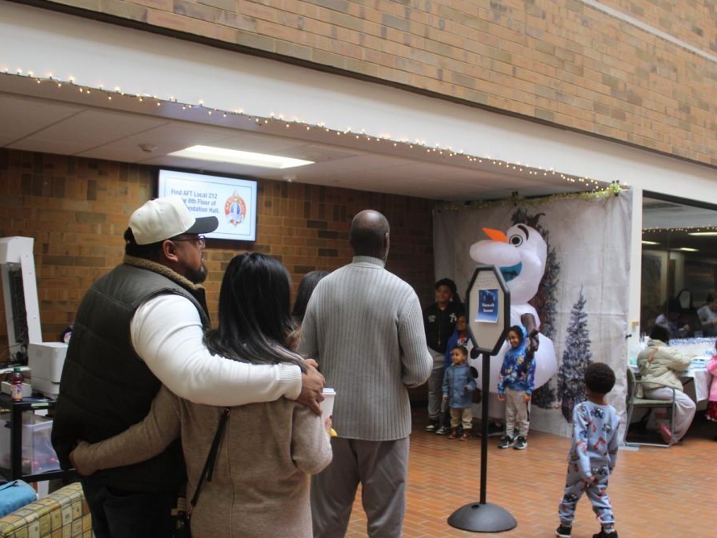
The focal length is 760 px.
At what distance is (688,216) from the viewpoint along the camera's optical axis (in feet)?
30.4

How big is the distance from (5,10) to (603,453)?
4.22 m

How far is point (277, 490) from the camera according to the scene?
79.7 inches

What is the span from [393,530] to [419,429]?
213 inches

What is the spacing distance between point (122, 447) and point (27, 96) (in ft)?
11.0

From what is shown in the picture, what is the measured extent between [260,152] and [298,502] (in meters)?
4.81

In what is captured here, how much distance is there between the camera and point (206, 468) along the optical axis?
6.63 feet

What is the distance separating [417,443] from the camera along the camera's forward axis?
25.3ft

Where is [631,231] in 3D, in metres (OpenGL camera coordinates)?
(2.90, 0.39, -7.97)

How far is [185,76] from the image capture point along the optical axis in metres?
4.81

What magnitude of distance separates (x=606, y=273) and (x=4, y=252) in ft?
18.8

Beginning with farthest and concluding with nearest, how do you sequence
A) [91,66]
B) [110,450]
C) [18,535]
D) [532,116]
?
[532,116] → [91,66] → [18,535] → [110,450]

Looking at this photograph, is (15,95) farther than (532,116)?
No

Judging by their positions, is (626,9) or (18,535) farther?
(626,9)

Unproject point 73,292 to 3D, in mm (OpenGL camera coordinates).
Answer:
(-2536, -211, -6898)

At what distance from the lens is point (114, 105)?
4.86 m

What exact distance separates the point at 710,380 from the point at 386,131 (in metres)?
5.00

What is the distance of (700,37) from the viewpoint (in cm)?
915

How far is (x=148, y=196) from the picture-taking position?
7238 millimetres

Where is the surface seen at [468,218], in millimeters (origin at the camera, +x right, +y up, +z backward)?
(1345, 606, -9209)

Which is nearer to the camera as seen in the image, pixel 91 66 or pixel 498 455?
pixel 91 66

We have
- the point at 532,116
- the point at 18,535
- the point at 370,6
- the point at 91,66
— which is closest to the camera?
the point at 18,535

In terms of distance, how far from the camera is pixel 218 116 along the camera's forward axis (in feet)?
16.8
